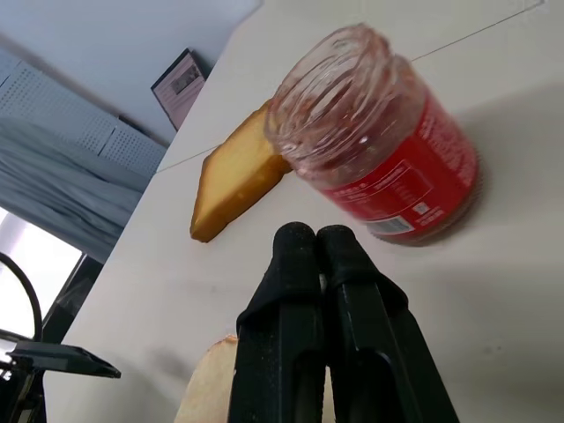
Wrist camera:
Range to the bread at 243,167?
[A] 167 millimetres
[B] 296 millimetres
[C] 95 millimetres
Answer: B
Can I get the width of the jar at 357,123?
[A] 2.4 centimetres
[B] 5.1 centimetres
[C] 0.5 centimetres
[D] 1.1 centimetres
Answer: B
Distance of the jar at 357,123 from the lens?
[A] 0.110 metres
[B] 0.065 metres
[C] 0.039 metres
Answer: A
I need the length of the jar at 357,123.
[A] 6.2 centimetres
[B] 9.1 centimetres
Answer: B
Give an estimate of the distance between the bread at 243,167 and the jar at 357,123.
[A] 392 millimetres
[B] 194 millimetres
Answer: B
